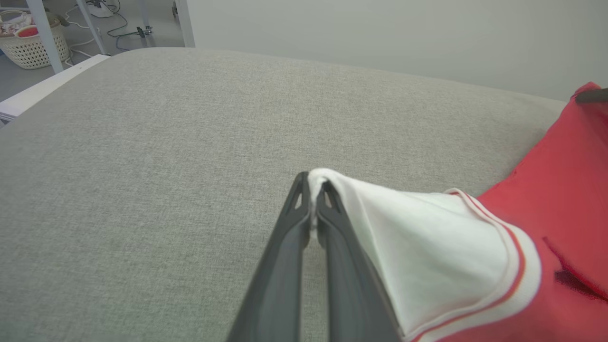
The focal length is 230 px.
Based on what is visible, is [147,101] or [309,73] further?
[309,73]

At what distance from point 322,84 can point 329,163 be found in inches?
5.79

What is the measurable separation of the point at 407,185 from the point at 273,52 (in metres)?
0.536

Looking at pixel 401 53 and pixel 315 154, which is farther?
pixel 401 53

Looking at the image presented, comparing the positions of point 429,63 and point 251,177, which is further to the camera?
point 429,63

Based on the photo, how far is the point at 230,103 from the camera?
0.260m

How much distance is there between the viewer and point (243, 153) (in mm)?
211

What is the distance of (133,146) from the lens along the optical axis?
0.677 ft

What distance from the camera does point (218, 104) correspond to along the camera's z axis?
0.257 meters

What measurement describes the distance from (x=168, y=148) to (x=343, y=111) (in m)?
0.186

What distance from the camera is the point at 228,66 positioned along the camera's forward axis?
0.329 metres

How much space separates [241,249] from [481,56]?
70.9cm

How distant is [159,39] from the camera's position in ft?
4.176

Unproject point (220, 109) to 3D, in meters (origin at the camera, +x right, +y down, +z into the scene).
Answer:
(-0.092, -0.059, 0.251)

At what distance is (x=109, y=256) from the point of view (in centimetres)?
14.5

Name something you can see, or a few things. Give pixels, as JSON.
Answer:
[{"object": "wicker basket", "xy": [31, 43]}, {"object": "white sleeve", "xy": [427, 242]}]

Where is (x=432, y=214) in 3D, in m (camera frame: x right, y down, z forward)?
(0.065, 0.026, 0.117)

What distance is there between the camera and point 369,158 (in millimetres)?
222
